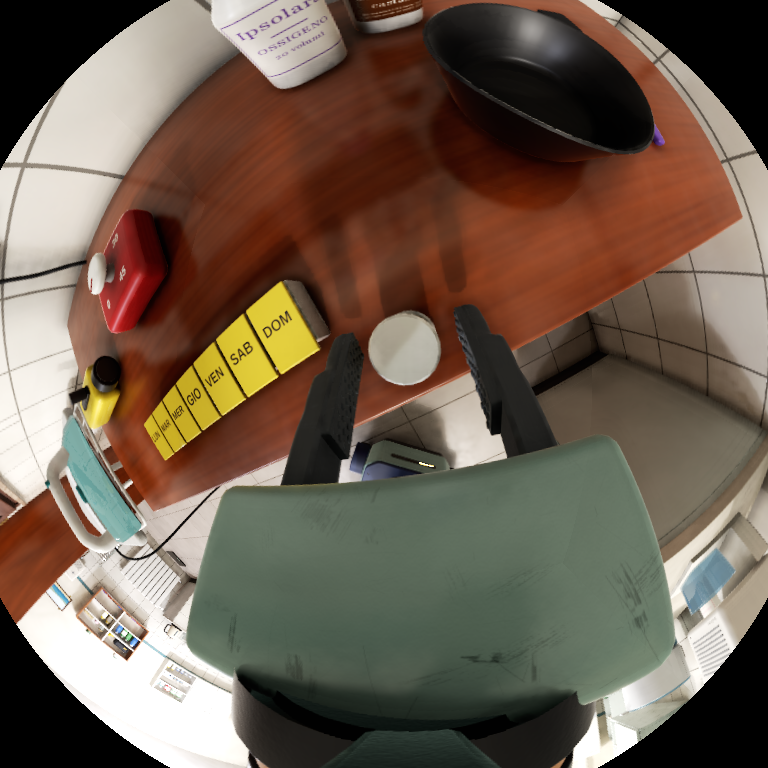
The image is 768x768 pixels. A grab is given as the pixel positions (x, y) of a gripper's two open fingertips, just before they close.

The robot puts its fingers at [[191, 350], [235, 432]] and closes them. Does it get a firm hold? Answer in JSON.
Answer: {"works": true}

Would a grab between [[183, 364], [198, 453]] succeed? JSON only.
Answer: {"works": true}

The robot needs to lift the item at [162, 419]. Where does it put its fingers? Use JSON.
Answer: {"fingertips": [[193, 354], [235, 426]]}

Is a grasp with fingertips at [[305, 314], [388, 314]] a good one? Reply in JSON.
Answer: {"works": false, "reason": "finger_hits_object"}

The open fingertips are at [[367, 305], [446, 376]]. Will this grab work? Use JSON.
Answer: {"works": true}

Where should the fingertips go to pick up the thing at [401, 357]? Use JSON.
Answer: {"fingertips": [[363, 319], [455, 360]]}

